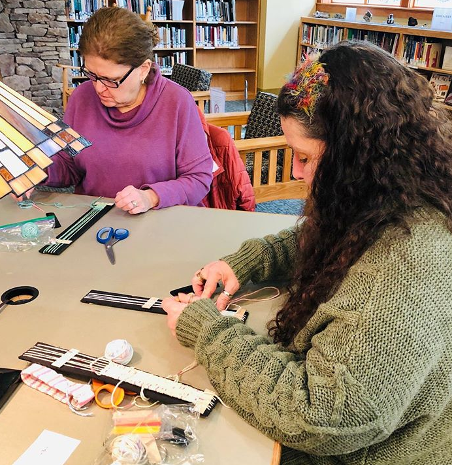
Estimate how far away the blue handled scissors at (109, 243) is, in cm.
133.4
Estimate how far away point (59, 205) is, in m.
1.546
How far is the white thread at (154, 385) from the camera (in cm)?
82.0
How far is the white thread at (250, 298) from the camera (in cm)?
109.8
